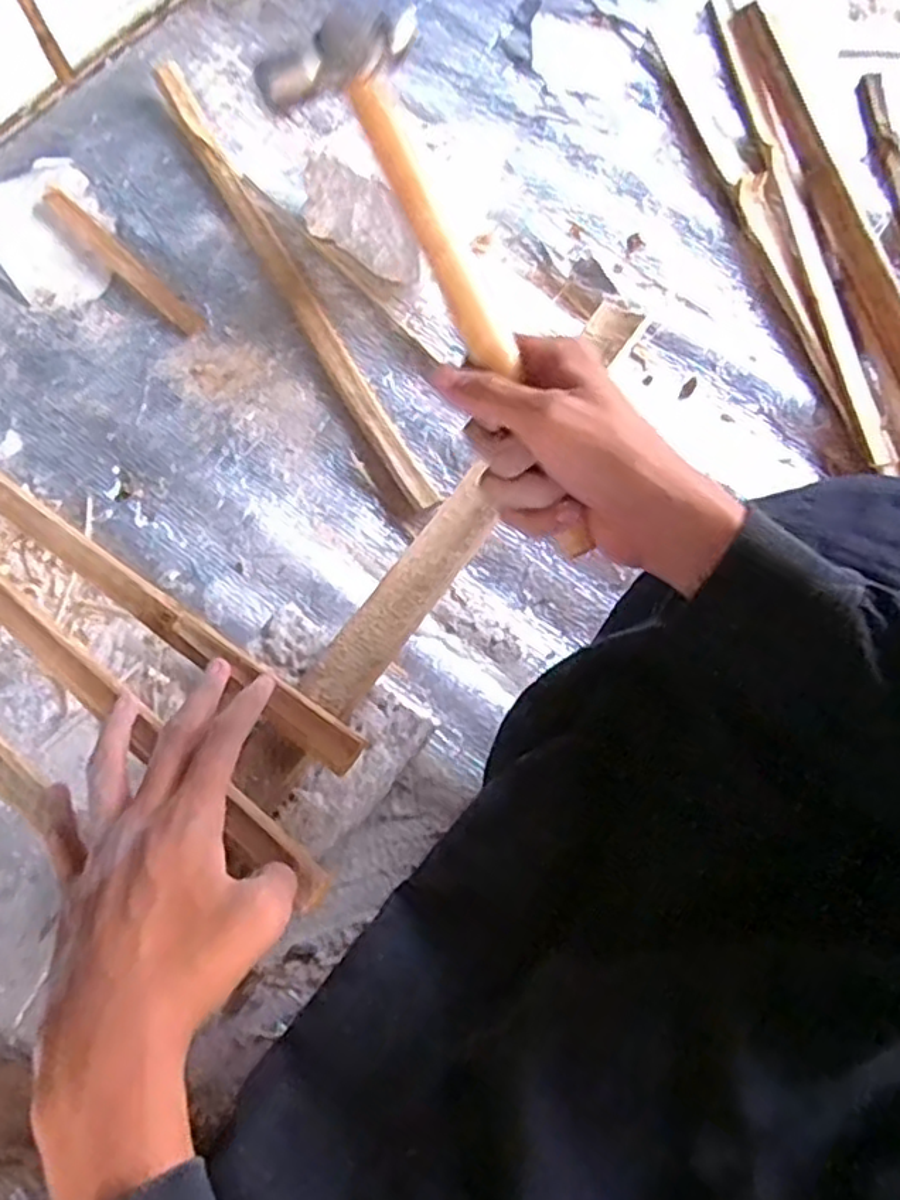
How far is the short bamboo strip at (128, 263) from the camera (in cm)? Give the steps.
Edge pixels: (42, 197), (202, 330)
Physical size ≈ 17.5 cm
Size in pixels = sqrt((202 - 42)^2 + (330 - 197)^2) = 208 px
Focal length ≈ 810 px
Depth = focal length * physical size / size in pixels = 810 * 17.5 / 208 = 68.1 cm
